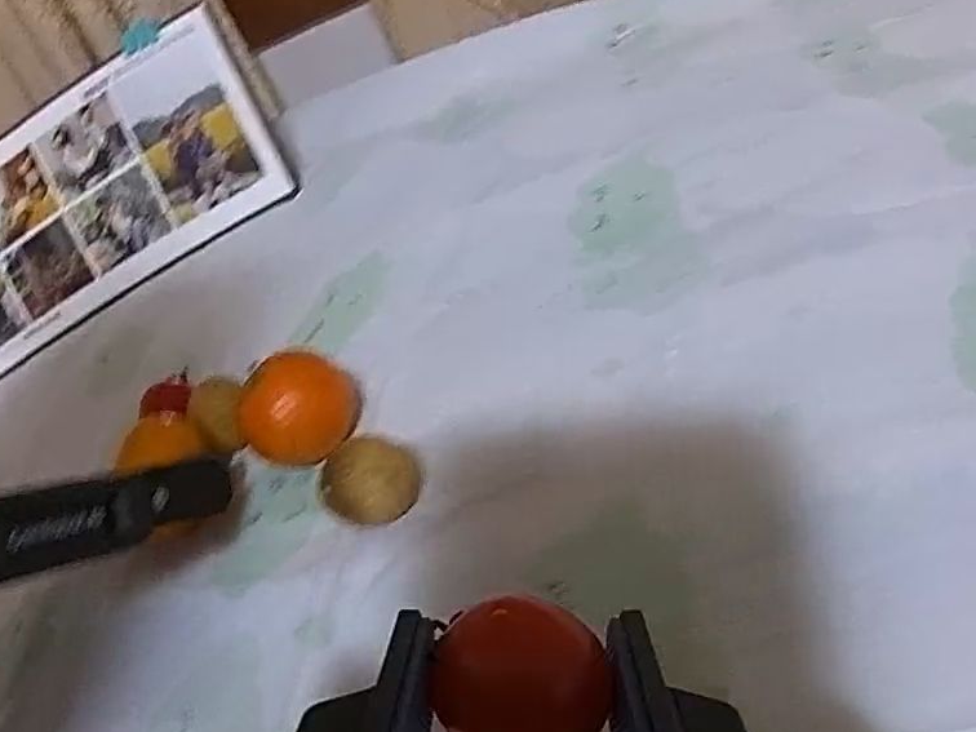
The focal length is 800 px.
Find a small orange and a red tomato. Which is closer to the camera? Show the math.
Small orange: at (296, 416), depth ≈ 23.7 cm
Red tomato: at (518, 684), depth ≈ 10.7 cm
Depths: 10.7 < 23.7
Closer to the camera: red tomato
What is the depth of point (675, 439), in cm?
19.9
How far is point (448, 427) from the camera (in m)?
0.24
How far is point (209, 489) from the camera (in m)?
0.24
